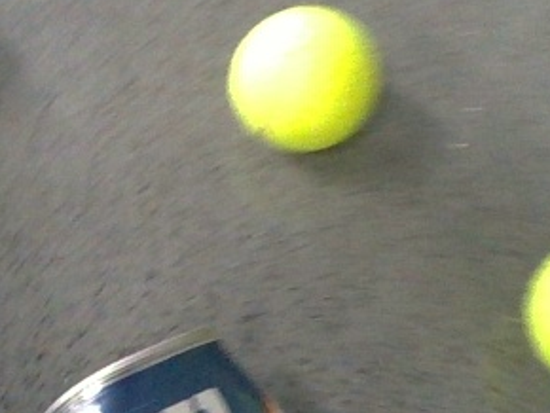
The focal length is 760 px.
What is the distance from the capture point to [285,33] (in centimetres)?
33.4

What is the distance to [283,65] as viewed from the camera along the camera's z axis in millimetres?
331

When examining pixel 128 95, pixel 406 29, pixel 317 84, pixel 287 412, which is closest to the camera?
pixel 287 412

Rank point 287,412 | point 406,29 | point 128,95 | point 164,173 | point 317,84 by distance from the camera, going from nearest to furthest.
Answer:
point 287,412
point 317,84
point 164,173
point 128,95
point 406,29

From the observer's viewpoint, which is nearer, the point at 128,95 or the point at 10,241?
the point at 10,241

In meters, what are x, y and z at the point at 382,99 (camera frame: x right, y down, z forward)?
(0.056, -0.057, 0.405)

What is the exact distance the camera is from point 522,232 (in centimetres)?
36.6

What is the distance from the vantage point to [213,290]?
0.33 m

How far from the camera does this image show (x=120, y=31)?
411 mm

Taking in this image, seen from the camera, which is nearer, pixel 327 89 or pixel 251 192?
pixel 327 89

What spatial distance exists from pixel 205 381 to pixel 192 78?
193mm

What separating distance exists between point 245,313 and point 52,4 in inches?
8.49

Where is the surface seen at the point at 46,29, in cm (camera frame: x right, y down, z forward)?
(-12.6, -9.8, 40.7)

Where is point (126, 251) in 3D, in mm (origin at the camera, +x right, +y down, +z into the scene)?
(-68, 20, 338)

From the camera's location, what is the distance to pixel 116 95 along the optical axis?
1.267 feet

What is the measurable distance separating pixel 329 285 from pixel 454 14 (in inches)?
7.64

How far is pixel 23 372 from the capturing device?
30.1 cm

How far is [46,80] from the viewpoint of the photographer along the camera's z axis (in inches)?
15.25

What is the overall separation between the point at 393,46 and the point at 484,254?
0.13 metres

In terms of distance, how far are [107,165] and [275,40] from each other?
0.10m

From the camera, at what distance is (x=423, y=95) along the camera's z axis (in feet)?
1.34

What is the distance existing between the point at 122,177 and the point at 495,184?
0.598ft

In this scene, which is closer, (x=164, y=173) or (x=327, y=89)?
(x=327, y=89)
